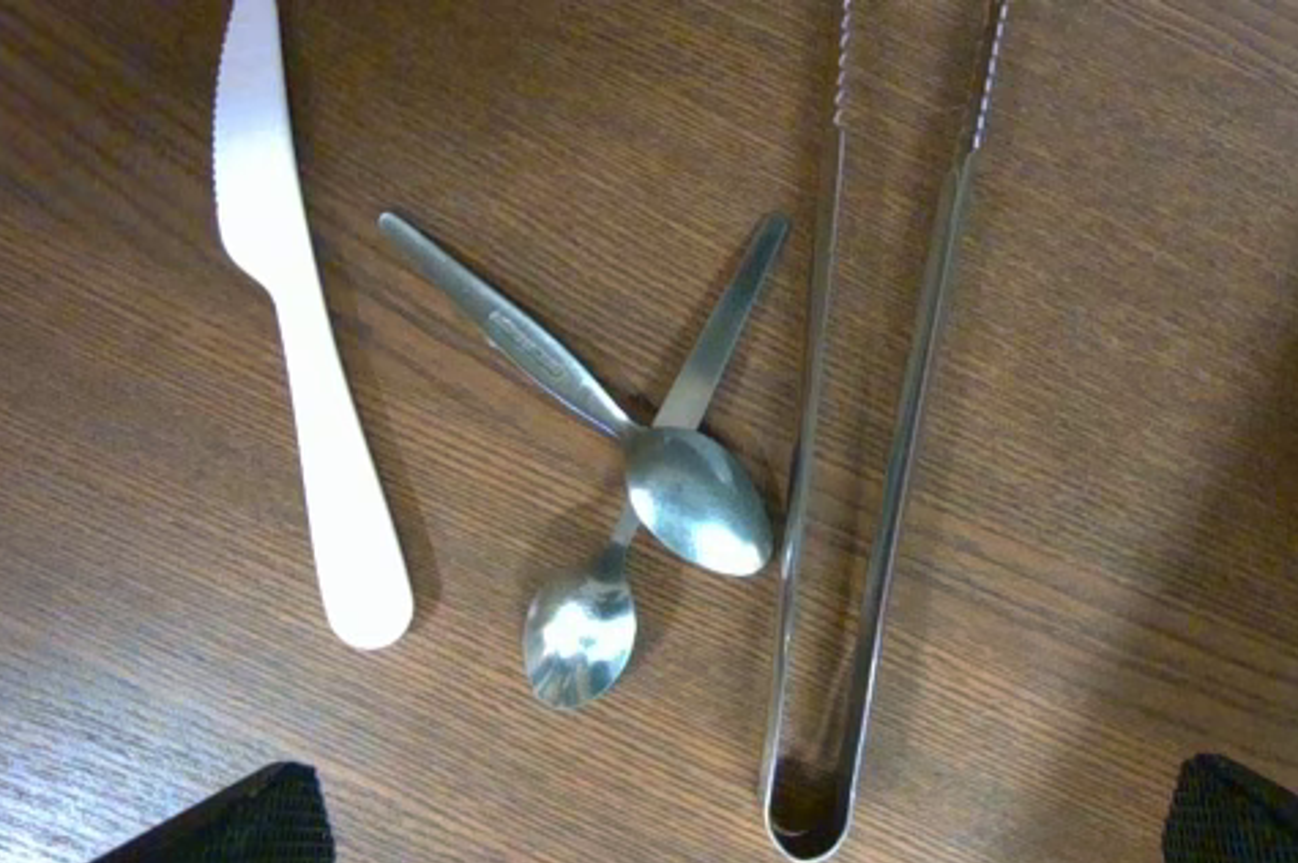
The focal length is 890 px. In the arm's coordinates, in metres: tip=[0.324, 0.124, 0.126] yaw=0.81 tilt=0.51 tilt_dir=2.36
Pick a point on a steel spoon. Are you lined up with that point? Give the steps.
Steel spoon: pixel (692, 492)
Going straight down, the gripper lands at: (742, 652)
Offset right in the image ≈ -0.013 m
Offset up in the image ≈ 0.040 m
Image right, in the arm's axes = (cos(yaw), sin(yaw)) = (cos(0.81), sin(0.81)) = (0.689, 0.724)
Image up, in the arm's axes = (-sin(yaw), cos(yaw)) = (-0.724, 0.689)
Move = offset right × image right + offset up × image up = -0.013 × (0.689, 0.724) + 0.040 × (-0.724, 0.689) = (-0.038, 0.018) m
Goal = tip + move = (0.324, 0.124) + (-0.038, 0.018) = (0.286, 0.142) m
Distance to move = √((-0.038)² + 0.018²) = 0.042 m
Lined up (within 0.02 m)? 0.042 ≥ 0.02, so no
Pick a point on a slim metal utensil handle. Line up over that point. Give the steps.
Slim metal utensil handle: pixel (810, 845)
Going straight down, the gripper lands at: (742, 652)
Offset right in the image ≈ 0.019 m
Offset up in the image ≈ -0.050 m
Image right, in the arm's axes = (cos(yaw), sin(yaw)) = (cos(0.81), sin(0.81)) = (0.689, 0.724)
Image up, in the arm's axes = (-sin(yaw), cos(yaw)) = (-0.724, 0.689)
Move = offset right × image right + offset up × image up = 0.019 × (0.689, 0.724) + (-0.050) × (-0.724, 0.689) = (0.049, -0.021) m
Goal = tip + move = (0.324, 0.124) + (0.049, -0.021) = (0.373, 0.103) m
Distance to move = √(0.049² + (-0.021)²) = 0.053 m
Already lined up (within 0.02 m)? 0.053 ≥ 0.02, so no
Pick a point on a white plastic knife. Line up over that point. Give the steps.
White plastic knife: pixel (263, 222)
Going straight down, the gripper lands at: (742, 652)
Offset right in the image ≈ -0.124 m
Offset up in the image ≈ 0.108 m
Image right, in the arm's axes = (cos(yaw), sin(yaw)) = (cos(0.81), sin(0.81)) = (0.689, 0.724)
Image up, in the arm's axes = (-sin(yaw), cos(yaw)) = (-0.724, 0.689)
Move = offset right × image right + offset up × image up = -0.124 × (0.689, 0.724) + 0.108 × (-0.724, 0.689) = (-0.164, -0.015) m
Goal = tip + move = (0.324, 0.124) + (-0.164, -0.015) = (0.160, 0.109) m
Distance to move = √((-0.164)² + (-0.015)²) = 0.165 m
Already lined up (within 0.02 m)? 0.165 ≥ 0.02, so no
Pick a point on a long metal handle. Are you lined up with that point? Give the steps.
Long metal handle: pixel (517, 337)
Going straight down, the gripper lands at: (742, 652)
Offset right in the image ≈ -0.059 m
Offset up in the image ≈ 0.081 m
Image right, in the arm's axes = (cos(yaw), sin(yaw)) = (cos(0.81), sin(0.81)) = (0.689, 0.724)
Image up, in the arm's axes = (-sin(yaw), cos(yaw)) = (-0.724, 0.689)
Move = offset right × image right + offset up × image up = -0.059 × (0.689, 0.724) + 0.081 × (-0.724, 0.689) = (-0.099, 0.013) m
Goal = tip + move = (0.324, 0.124) + (-0.099, 0.013) = (0.225, 0.137) m
Distance to move = √((-0.099)² + 0.013²) = 0.100 m
Lined up (within 0.02 m)? 0.100 ≥ 0.02, so no
